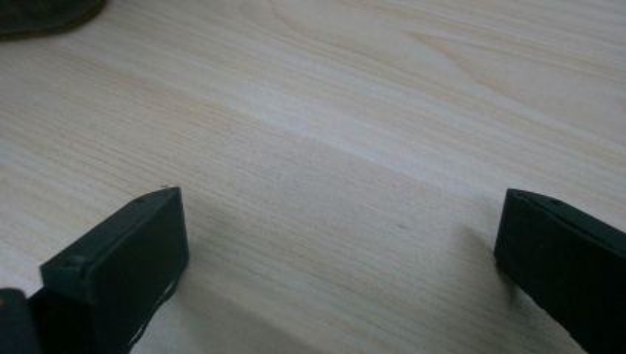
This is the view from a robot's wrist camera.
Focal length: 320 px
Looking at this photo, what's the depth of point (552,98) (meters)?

0.127m

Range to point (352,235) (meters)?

0.102m

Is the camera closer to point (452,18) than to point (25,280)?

no

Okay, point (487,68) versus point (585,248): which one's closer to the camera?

point (585,248)

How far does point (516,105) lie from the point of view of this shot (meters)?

0.126m

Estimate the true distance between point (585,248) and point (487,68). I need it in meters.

0.097m

